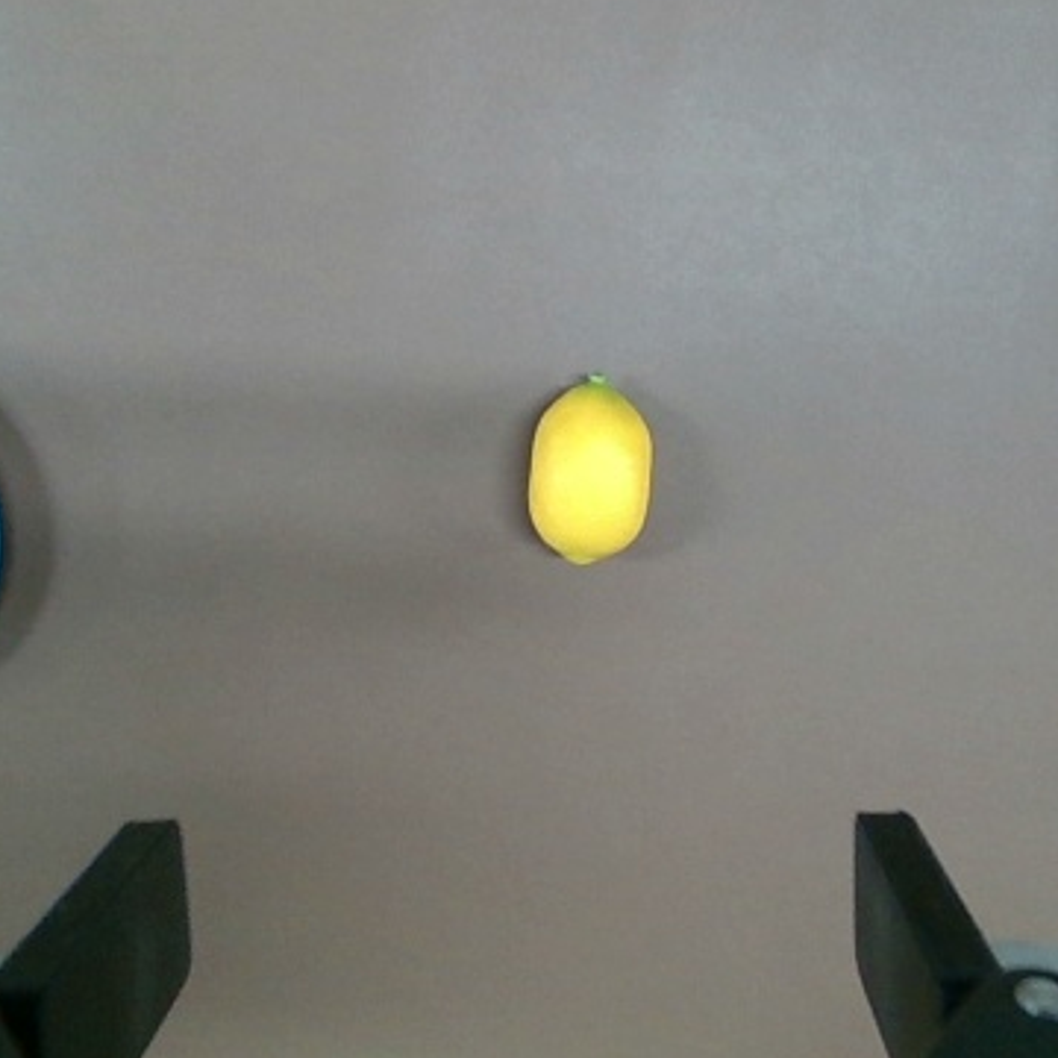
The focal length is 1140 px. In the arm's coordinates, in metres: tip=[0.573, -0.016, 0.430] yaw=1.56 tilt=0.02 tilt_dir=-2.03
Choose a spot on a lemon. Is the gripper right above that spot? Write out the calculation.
Lemon: pixel (586, 498)
Spot straight below the gripper: (583, 458)
Gap right in the image ≈ 0.001 m
Gap up in the image ≈ -0.019 m
Image right, in the arm's axes = (cos(yaw), sin(yaw)) = (cos(1.56), sin(1.56)) = (0.011, 1.000)
Image up, in the arm's axes = (-sin(yaw), cos(yaw)) = (-1.000, 0.011)
Move = gap right × image right + gap up × image up = 0.001 × (0.011, 1.000) + (-0.019) × (-1.000, 0.011) = (0.019, 0.001) m
Target = tip + move = (0.573, -0.016) + (0.019, 0.001) = (0.592, -0.015) m
Length of the move = √(0.019² + 0.001²) = 0.019 m
Lined up (within 0.02 m)? 0.019 < 0.02, so yes
